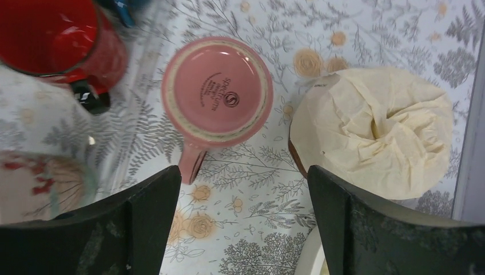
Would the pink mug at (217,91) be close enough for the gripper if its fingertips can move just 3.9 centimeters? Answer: no
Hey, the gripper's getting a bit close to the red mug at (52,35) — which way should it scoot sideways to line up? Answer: left
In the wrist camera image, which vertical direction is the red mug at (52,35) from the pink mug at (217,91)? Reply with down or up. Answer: up
